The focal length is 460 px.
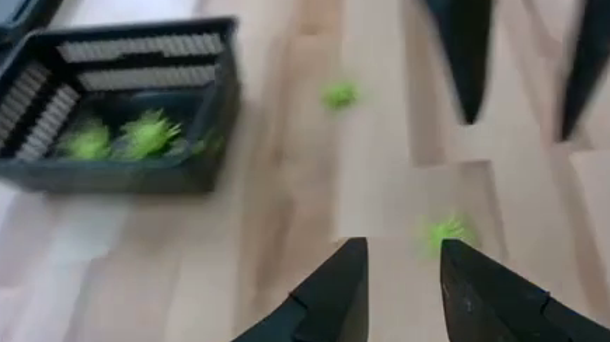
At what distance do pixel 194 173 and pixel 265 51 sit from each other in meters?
0.13

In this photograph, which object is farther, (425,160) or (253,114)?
(253,114)

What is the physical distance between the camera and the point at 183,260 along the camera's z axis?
0.26m

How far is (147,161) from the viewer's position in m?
0.24

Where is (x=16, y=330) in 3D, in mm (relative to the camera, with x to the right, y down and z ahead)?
(-155, 87, 265)

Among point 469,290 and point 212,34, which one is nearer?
point 469,290

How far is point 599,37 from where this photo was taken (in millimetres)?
135

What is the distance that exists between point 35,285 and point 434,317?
0.739ft

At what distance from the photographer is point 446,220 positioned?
0.763 feet

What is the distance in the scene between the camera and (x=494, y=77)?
0.28 metres

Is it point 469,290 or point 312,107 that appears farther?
point 312,107

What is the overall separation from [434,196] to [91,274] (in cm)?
19.8

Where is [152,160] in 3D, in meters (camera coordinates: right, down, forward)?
(-0.077, -0.005, 0.243)

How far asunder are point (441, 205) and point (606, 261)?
3.32 inches

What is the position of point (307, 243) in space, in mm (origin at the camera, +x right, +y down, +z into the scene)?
(2, 39, 247)

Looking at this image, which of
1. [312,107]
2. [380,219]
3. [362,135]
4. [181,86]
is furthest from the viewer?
[181,86]

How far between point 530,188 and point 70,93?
1.052ft

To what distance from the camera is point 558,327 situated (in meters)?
0.06

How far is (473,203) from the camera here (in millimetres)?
234

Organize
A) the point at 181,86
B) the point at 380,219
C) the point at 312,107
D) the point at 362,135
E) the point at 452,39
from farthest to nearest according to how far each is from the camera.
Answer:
1. the point at 181,86
2. the point at 312,107
3. the point at 362,135
4. the point at 380,219
5. the point at 452,39

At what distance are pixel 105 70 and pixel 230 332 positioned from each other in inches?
8.27

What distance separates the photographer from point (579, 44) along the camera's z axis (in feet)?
0.46

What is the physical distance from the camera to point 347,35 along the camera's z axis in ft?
1.10
